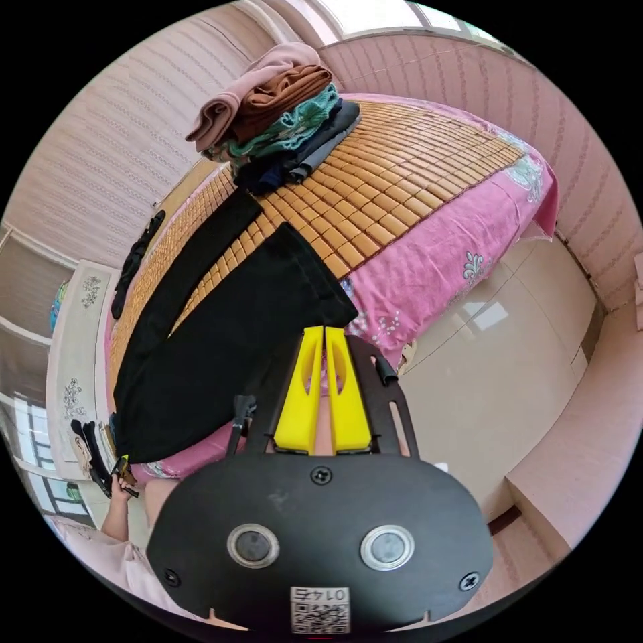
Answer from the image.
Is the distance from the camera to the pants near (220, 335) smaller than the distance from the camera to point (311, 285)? no
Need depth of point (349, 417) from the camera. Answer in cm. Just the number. 6.6
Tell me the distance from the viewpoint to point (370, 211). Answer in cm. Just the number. 23.9
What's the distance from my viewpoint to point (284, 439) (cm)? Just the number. 5.9
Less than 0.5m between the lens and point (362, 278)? yes
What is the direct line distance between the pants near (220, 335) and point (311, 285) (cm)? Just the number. 17.0
